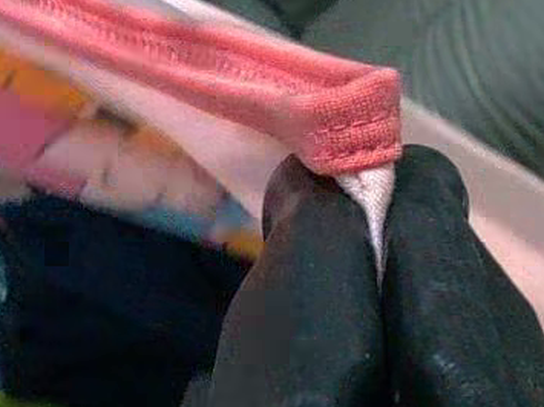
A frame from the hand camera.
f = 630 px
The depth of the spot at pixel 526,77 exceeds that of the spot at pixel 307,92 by 48 cm.
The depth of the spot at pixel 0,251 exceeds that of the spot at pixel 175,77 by 40 cm.
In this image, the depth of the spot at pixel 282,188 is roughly 8 cm.
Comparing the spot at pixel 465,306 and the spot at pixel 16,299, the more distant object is the spot at pixel 16,299.
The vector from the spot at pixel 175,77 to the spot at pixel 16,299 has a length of 48 cm.
